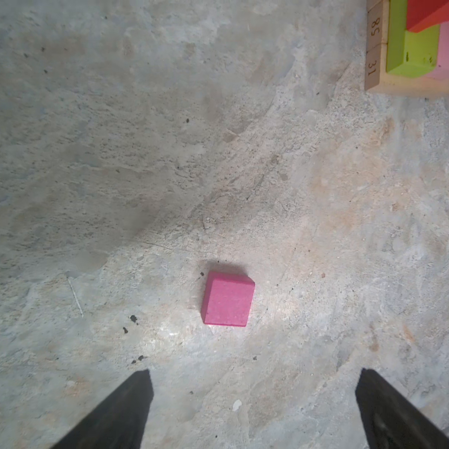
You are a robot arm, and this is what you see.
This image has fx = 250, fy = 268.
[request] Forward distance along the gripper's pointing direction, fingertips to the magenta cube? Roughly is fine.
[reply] 69 millimetres
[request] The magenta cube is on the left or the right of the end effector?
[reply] Left
